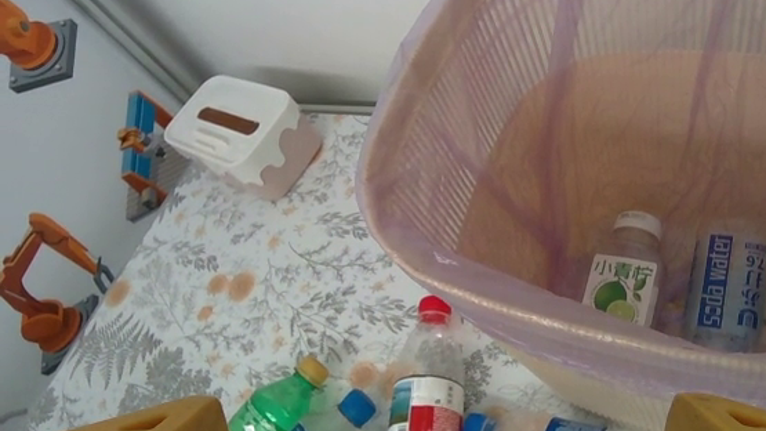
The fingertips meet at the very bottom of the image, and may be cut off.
[request] How far past the fingertips, in the pointing direction, is the lime-label bottle @ (624,274)?
[reply] 31.8cm
[request] Can you tell which is nearer the fingertips, the red-capped bottle @ (428,384) or the bin @ (442,101)?
[reply] the bin
[request] Which way, and how far, should the hand shift sideways to be centered on the lime-label bottle @ (624,274)?
[reply] 15.0cm to the right
